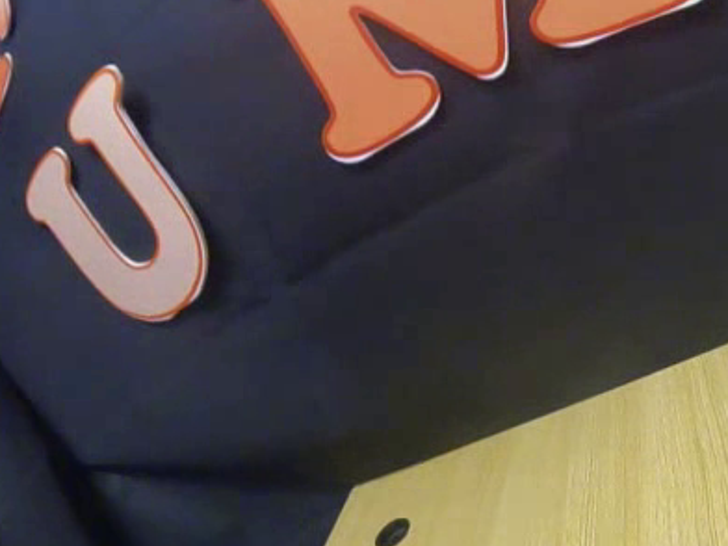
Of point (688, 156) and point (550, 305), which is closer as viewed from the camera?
point (688, 156)

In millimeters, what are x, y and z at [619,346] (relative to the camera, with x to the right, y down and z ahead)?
(254, 82, 548)

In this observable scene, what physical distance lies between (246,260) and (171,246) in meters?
0.093

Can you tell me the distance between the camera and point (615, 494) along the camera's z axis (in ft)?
1.470

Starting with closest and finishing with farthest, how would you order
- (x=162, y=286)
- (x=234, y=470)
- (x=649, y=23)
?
(x=649, y=23)
(x=162, y=286)
(x=234, y=470)

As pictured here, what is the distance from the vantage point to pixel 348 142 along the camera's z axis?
0.515 m

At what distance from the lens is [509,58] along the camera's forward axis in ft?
1.445

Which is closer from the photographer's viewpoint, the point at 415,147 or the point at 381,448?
the point at 415,147

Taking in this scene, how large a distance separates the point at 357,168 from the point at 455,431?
360 millimetres

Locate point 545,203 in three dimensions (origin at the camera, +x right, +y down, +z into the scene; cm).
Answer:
(15.2, -7.0, 49.4)

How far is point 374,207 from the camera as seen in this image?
0.541 metres

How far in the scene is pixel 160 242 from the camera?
0.628m

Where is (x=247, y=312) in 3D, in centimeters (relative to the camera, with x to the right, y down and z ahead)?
(-12.9, 4.3, 64.6)

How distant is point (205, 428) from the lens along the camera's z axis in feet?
2.470

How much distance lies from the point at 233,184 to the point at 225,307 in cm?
15.7

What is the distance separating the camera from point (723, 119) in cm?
40.7

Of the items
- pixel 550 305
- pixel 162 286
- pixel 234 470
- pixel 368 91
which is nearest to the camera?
pixel 368 91

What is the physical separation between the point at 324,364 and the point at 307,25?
393mm

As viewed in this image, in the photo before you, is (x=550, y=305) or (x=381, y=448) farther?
(x=381, y=448)

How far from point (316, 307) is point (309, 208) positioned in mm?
120

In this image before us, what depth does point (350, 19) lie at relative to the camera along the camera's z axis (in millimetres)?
461

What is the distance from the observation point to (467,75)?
45.7cm

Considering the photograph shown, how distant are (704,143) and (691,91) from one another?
53 millimetres
